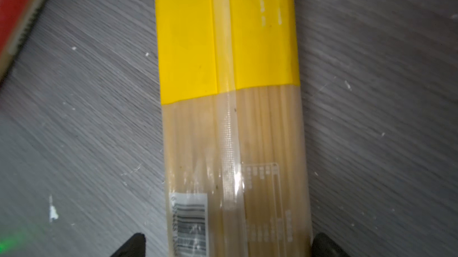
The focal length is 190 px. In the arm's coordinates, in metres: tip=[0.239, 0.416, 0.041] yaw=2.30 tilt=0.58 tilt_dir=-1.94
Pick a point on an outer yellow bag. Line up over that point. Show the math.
Outer yellow bag: pixel (237, 197)
Spot straight below the gripper: (229, 241)
Offset right in the picture ≈ 0.006 m
Offset up in the picture ≈ 0.023 m
Picture right, in the arm's axes = (cos(yaw), sin(yaw)) = (cos(2.30), sin(2.30)) = (-0.666, 0.746)
Picture up, in the arm's axes = (-sin(yaw), cos(yaw)) = (-0.746, -0.666)
Move = offset right × picture right + offset up × picture up = 0.006 × (-0.666, 0.746) + 0.023 × (-0.746, -0.666) = (-0.021, -0.011) m
New position = tip + move = (0.239, 0.416) + (-0.021, -0.011) = (0.218, 0.405) m
Length of the move = √((-0.021)² + (-0.011)²) = 0.024 m
Already lined up (within 0.02 m)? 0.024 ≥ 0.02, so no
